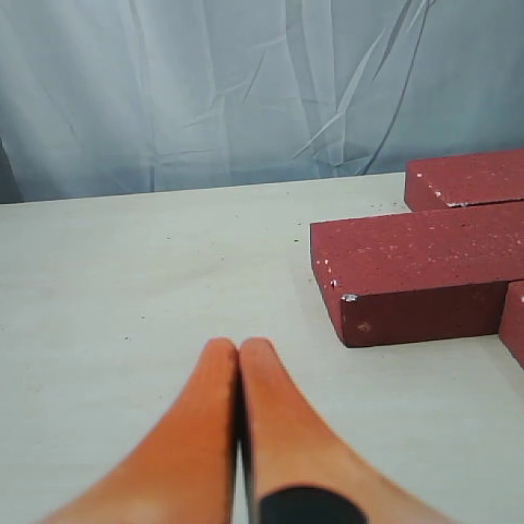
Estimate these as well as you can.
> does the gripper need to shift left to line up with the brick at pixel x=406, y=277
No.
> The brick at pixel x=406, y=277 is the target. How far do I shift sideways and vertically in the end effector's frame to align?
12.5cm to the right, 9.3cm down.
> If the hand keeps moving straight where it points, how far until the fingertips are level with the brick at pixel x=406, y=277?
25.6cm.
